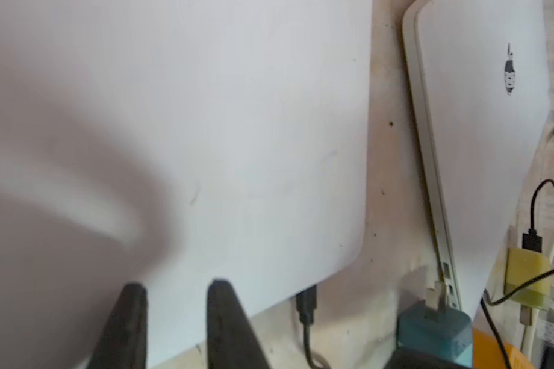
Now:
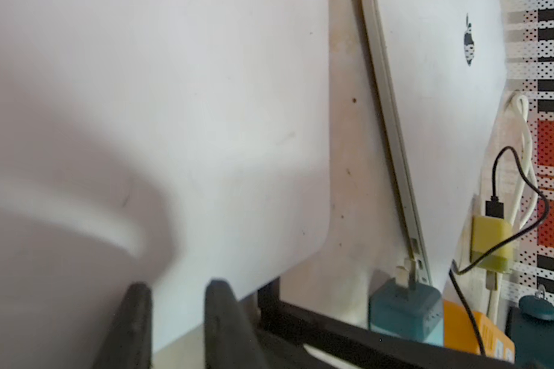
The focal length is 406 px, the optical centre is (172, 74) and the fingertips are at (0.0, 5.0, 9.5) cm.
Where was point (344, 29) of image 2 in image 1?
[384, 55]
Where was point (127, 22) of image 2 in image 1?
[198, 49]
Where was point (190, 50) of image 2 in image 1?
[248, 74]
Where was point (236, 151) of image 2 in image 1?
[280, 167]
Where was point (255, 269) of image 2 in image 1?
[290, 280]
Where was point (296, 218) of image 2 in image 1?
[332, 231]
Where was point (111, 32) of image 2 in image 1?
[186, 57]
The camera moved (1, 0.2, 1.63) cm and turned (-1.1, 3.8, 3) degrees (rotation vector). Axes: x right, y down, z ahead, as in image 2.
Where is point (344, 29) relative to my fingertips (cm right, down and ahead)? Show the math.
Same point in image 1: (384, 55)
Lens distortion: small
Corrected for the turn = (384, 55) rotated by (1.1, -3.8, -3) degrees = (350, 38)
Shift in y = 38 − 29 = 9 px, too small to triangulate
Depth by eye ≈ 20.0 cm
Right of the camera = (x − centre x) × depth ÷ focal length = (344 − 172) × 20.0 ÷ 406 = 8.5 cm
Down from the camera = (y − centre y) × depth ÷ focal length = (29 − 74) × 20.0 ÷ 406 = -2.2 cm
Offset = (right, down, depth) − fingertips = (8.5, -2.2, 20.0) − (0.0, 5.0, 9.5) = (8.5, -7.2, 10.5) cm
Is that point where the fingertips would close? no
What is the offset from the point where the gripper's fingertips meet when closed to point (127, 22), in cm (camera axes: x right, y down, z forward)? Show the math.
Same point in image 1: (198, 49)
Lens distortion: small
Corrected for the turn = (198, 49) rotated by (1.1, -3.8, -3) degrees = (170, 41)
Shift in x = 170 − 127 = 43 px
Pixels from centre = 170 − 172 = -2 px
Depth = (focal length × move right − pixels from centre × move ahead) ÷ shift = (406 × 1 − (-2) × 1.63) ÷ 43 = (406 − (-3.26)) ÷ 43 = 409.26 ÷ 43 = 9.5 cm
Right of the camera = (x − centre x) × depth ÷ focal length = (127 − 172) × 9.5 ÷ 406 = -1.1 cm
Down from the camera = (y − centre y) × depth ÷ focal length = (22 − 74) × 9.5 ÷ 406 = -1.2 cm
Offset = (right, down, depth) − fingertips = (-1.1, -1.2, 9.5) − (0.0, 5.0, 9.5) = (-1.1, -6.2, 0.0) cm
Is that point where the fingertips would close? no
